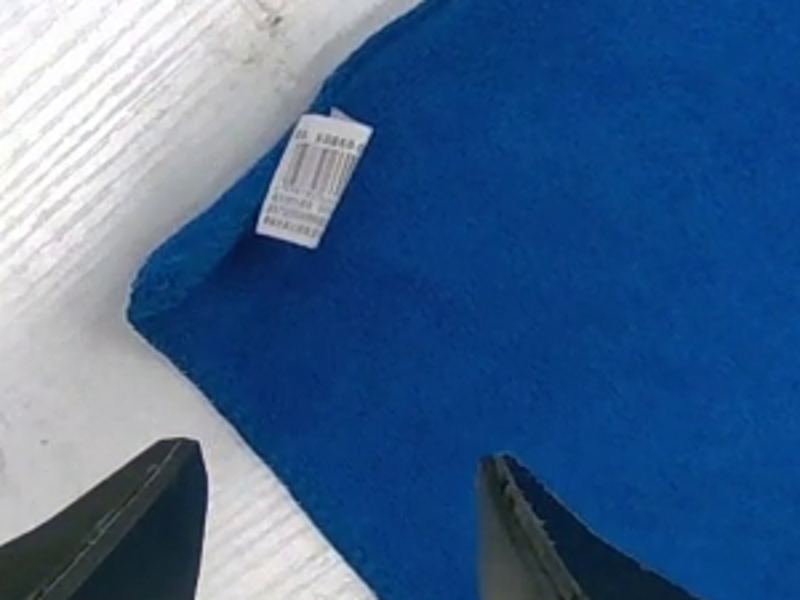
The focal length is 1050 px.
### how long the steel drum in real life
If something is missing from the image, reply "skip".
skip

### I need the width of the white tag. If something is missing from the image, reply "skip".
The white tag is roughly 0.014 m across.

